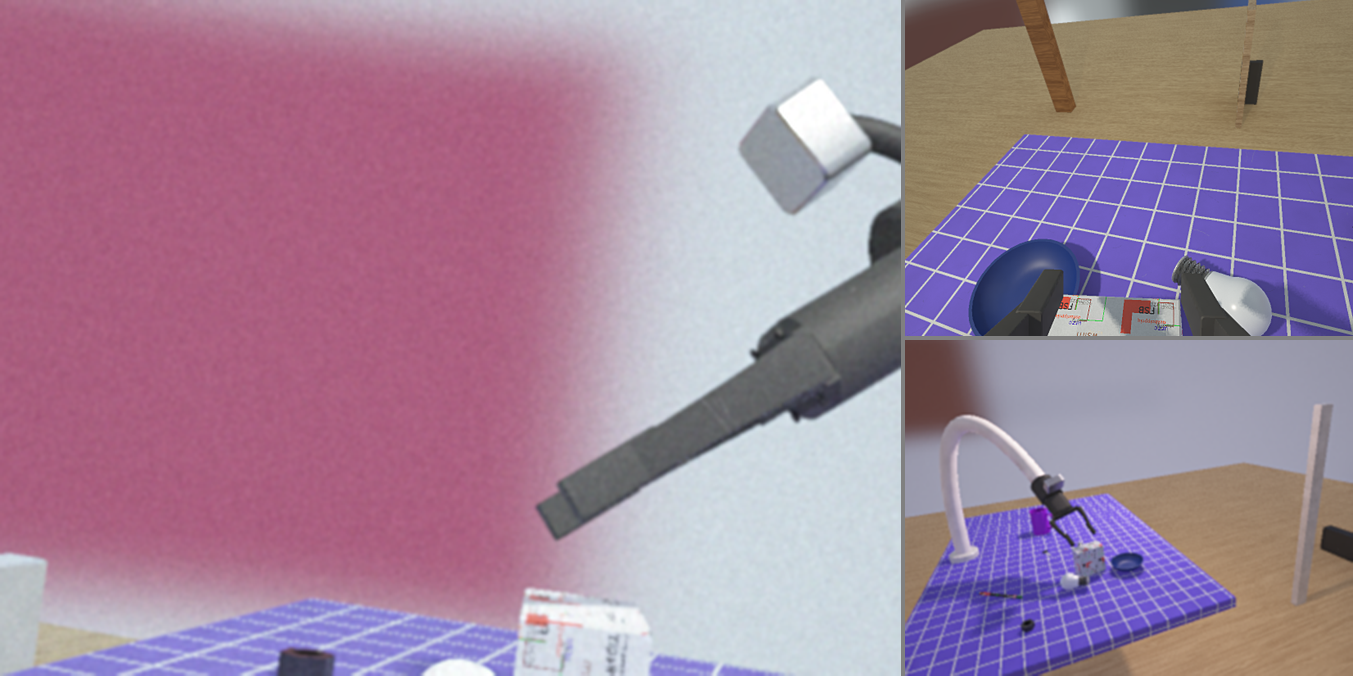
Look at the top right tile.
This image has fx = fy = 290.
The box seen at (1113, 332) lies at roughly 161 millimetres from the camera.
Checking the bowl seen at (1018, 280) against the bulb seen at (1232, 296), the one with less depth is the bulb.
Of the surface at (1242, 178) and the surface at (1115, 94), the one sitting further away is the surface at (1115, 94).
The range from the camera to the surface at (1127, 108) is 2295 millimetres.
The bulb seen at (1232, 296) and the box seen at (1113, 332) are 93 millimetres apart.
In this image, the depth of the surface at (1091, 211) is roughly 341 millimetres.
